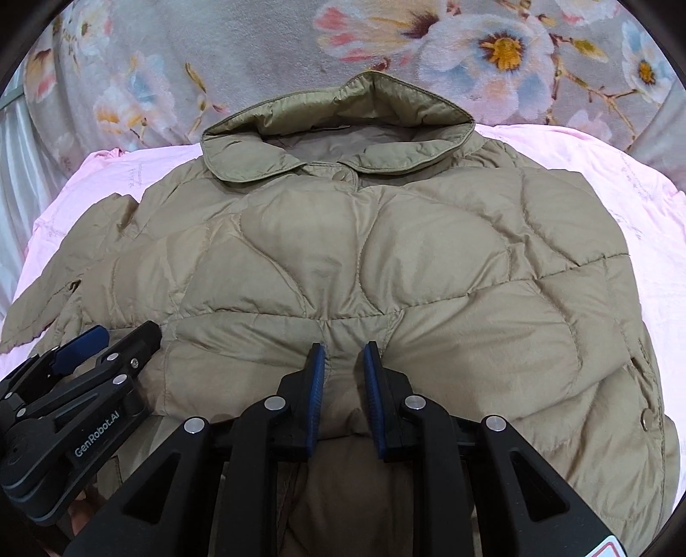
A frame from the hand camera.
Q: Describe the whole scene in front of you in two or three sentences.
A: An olive-khaki quilted jacket with a collar is laid out on a pale pink surface, with one sleeve folded across it. Behind it is a greyish fabric printed with large flowers. My black gripper fingers with blue tips reach in over the jacket, and another black gripper marked GenRobot.AI is at the left.
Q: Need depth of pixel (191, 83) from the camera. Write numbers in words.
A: twenty-eight centimetres
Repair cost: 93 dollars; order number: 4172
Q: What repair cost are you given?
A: 93 dollars
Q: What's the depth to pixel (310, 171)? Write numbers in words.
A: twenty-one centimetres
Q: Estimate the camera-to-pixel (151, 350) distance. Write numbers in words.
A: twelve centimetres
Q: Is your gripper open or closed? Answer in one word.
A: Open
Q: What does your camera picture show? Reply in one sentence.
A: It shows black grippers with blue tips over a padded olive jacket lying on a pink surface, with a flower-patterned fabric behind.
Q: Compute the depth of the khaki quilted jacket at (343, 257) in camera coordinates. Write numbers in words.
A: fourteen centimetres
